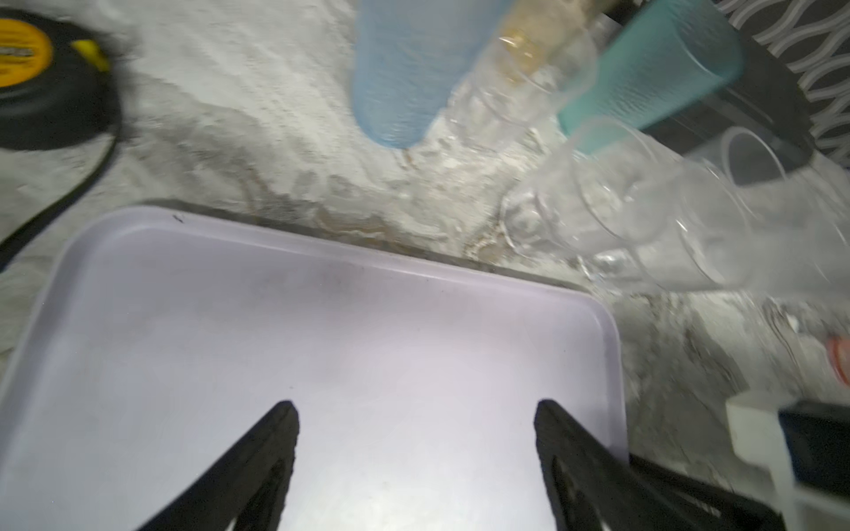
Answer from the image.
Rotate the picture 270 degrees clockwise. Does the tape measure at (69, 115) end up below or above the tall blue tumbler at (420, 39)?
below

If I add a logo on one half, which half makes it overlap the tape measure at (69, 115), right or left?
left

